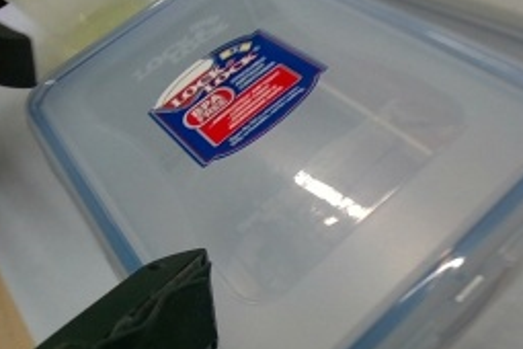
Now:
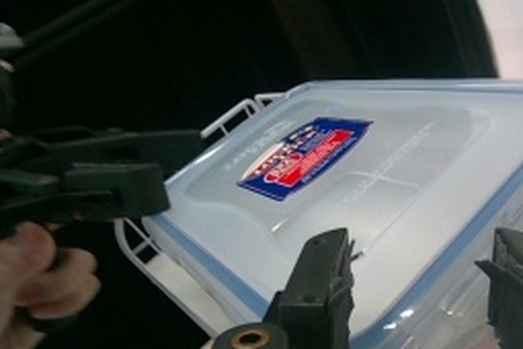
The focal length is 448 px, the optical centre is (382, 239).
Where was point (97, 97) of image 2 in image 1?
out of view
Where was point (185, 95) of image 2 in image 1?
out of view
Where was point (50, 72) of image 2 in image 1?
out of view
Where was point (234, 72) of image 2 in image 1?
out of view
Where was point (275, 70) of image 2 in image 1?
out of view
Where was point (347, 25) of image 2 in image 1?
out of view
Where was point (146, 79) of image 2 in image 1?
out of view
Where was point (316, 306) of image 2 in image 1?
on the gripper
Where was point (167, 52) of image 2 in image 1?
out of view
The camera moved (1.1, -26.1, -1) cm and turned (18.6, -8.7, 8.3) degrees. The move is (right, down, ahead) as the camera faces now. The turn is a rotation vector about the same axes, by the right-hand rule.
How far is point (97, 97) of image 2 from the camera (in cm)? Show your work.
In image 1: out of view, so can't triangulate
Depth ~ 100.9 cm
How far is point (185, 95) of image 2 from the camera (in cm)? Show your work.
In image 1: out of view, so can't triangulate
Depth ~ 114.4 cm
